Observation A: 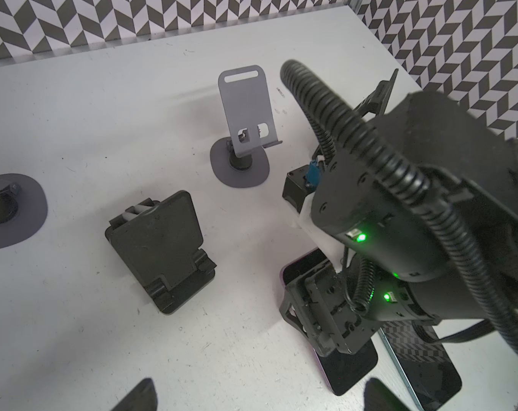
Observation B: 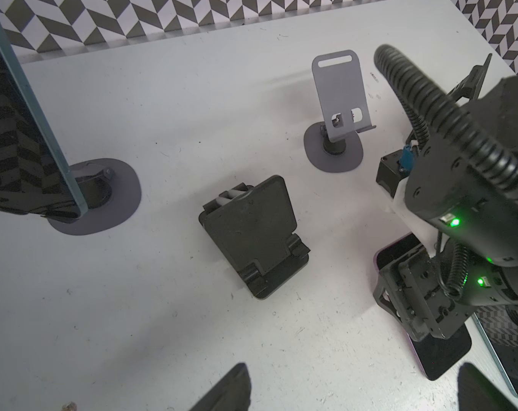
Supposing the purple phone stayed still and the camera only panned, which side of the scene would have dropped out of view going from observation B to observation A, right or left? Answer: left
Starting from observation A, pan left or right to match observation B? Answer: left
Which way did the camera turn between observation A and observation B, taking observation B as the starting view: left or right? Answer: right
